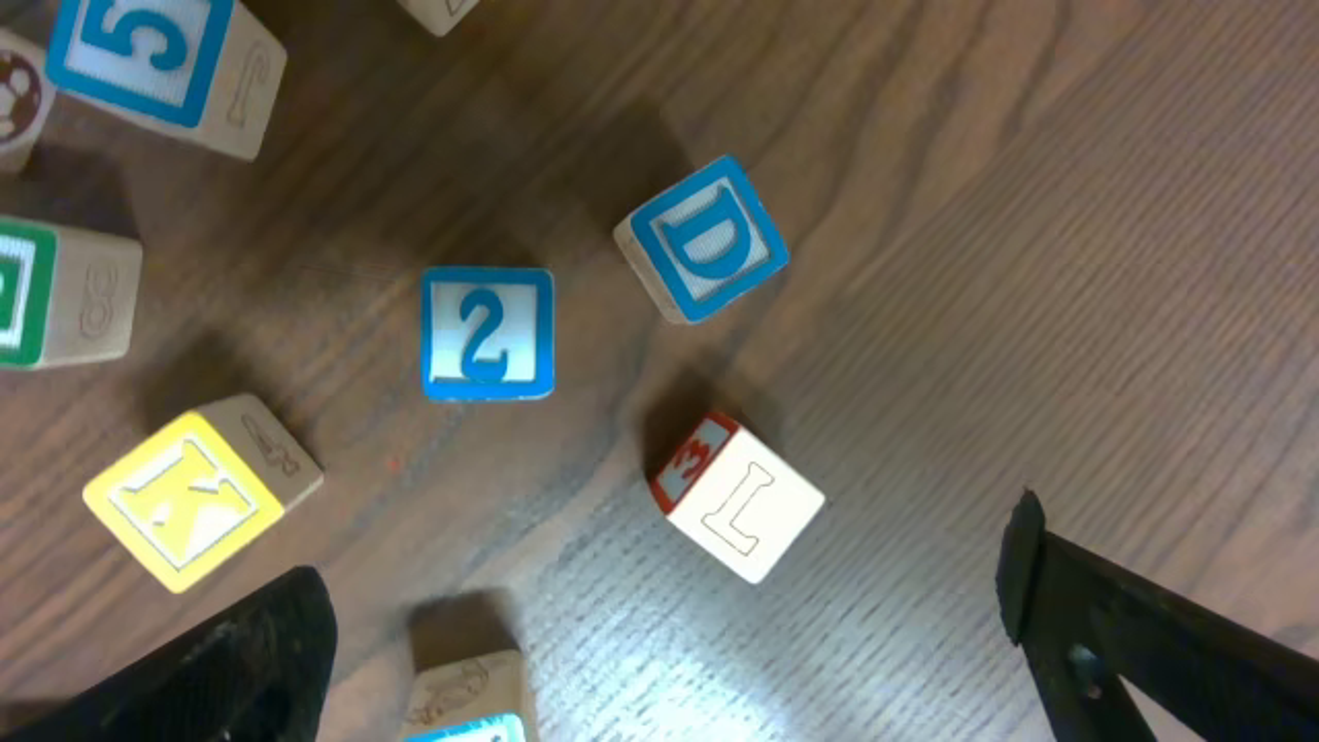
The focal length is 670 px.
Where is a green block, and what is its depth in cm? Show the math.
Pixel: (29, 240)
Endpoints: (28, 225), (28, 365)
Span in pixels = 365 - 225 = 140 px
Real span: about 2.9 cm
Distance from the camera = focal length * real span / span in pixels = 670 * 2.9 / 140 = 13.9 cm
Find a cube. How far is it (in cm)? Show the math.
Pixel: (697, 240)
Endpoints: (667, 190), (738, 296)
Span in pixels = sqrt((738 - 667)^2 + (296 - 190)^2) = 128 px
Real span: about 3.1 cm
Distance from the camera = focal length * real span / span in pixels = 670 * 3.1 / 128 = 16.2 cm
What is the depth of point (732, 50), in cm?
19.2
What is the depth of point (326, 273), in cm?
17.7
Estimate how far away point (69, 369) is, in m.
0.17
